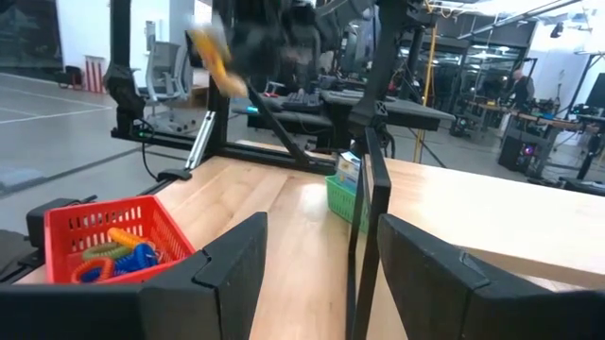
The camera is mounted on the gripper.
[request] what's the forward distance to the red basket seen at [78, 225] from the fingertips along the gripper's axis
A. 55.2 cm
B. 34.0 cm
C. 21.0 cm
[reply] C
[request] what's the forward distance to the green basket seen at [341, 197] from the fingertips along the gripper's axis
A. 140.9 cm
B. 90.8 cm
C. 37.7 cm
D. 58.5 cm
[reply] C
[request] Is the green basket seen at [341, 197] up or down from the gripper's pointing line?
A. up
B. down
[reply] B
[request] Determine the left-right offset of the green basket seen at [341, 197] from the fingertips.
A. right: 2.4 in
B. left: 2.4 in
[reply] A
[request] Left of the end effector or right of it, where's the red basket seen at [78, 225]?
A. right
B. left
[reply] B
